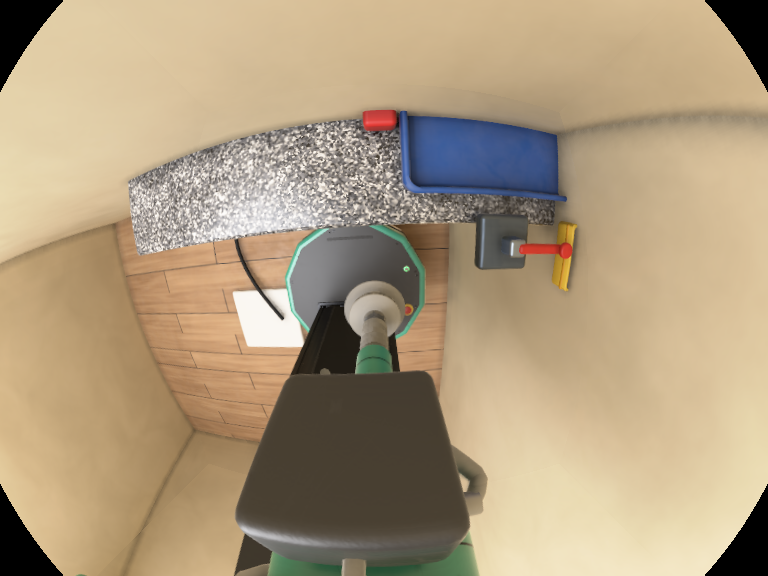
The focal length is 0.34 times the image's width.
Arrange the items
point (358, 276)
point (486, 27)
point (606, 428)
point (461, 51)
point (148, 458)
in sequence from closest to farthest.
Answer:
point (486, 27) → point (461, 51) → point (606, 428) → point (358, 276) → point (148, 458)

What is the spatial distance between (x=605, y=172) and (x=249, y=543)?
2.424 ft

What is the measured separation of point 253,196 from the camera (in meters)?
0.376

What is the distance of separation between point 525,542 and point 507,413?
1.277 ft

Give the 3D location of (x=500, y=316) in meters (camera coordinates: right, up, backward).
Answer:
(0.326, -0.080, -0.674)

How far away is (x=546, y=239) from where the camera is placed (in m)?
0.437

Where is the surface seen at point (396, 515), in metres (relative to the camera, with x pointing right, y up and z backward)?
(0.002, -0.027, -0.023)

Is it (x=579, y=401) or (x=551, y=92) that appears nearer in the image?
(x=551, y=92)

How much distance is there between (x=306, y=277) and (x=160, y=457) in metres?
1.946

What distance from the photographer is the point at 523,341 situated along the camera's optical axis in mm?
545

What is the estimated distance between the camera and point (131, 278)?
1160 millimetres

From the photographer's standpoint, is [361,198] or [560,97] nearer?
[560,97]

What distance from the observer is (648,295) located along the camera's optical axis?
20.3cm

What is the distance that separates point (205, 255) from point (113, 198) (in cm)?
75.4

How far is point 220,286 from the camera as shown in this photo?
3.965 feet

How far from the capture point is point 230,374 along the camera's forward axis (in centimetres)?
141.8

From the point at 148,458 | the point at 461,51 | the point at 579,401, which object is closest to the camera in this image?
the point at 461,51

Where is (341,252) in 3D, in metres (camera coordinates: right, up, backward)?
(-0.153, 0.128, -0.921)

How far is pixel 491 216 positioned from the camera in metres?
0.362

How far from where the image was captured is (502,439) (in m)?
0.614

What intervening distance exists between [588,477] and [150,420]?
92.58 inches

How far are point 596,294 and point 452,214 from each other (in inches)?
10.57

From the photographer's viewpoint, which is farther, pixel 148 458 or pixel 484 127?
pixel 148 458
